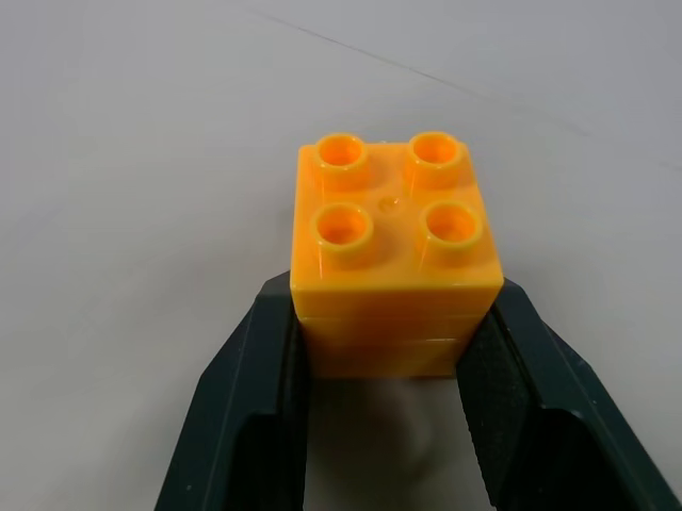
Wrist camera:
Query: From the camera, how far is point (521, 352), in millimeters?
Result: Approximately 62 mm
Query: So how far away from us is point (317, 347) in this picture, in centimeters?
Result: Approximately 7.6 cm
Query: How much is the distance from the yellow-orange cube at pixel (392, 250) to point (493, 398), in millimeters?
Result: Approximately 29 mm
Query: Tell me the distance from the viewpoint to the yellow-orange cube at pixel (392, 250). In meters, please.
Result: Approximately 0.068 m
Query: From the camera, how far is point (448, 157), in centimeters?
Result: Approximately 8.0 cm
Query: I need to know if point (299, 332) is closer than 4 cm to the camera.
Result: No
